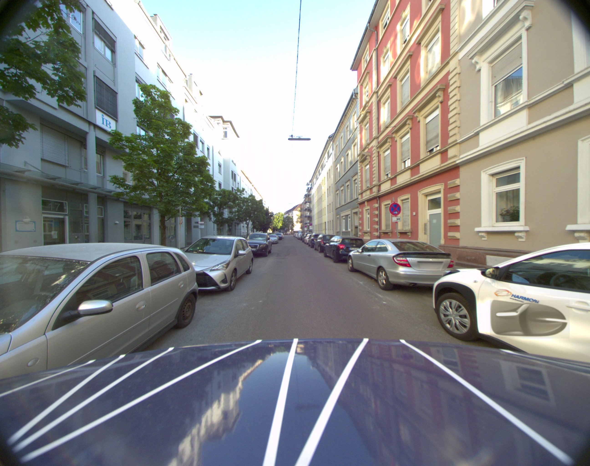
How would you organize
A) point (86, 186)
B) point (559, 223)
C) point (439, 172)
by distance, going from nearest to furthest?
point (559, 223), point (439, 172), point (86, 186)

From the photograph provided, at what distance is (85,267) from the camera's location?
227 cm

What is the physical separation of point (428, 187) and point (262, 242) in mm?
10342

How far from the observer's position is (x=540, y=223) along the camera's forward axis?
558 centimetres

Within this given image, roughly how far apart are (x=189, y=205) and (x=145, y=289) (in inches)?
333

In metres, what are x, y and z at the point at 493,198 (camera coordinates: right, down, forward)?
(6.68, -1.23, 7.03)

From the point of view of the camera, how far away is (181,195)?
869cm

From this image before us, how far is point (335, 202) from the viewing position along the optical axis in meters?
29.8

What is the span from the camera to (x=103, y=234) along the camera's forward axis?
1120 centimetres

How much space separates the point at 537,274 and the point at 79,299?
4504 millimetres

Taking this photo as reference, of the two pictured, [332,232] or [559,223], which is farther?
[332,232]

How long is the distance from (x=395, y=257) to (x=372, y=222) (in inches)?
460

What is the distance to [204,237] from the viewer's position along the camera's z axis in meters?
27.7

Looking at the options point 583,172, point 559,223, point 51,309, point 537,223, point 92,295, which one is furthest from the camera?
point 537,223

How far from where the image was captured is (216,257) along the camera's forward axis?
6.01 meters

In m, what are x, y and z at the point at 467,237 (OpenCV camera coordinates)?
(6.55, 0.08, 7.92)

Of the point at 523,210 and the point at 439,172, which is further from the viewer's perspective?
the point at 439,172

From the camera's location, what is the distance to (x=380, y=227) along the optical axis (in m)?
15.4

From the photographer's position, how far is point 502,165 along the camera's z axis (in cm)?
656

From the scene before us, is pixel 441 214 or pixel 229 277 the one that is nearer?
pixel 229 277

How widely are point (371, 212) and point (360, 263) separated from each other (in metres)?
10.5

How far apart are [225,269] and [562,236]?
8547mm

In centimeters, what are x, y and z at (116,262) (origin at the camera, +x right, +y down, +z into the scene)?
(-226, 33, 261)
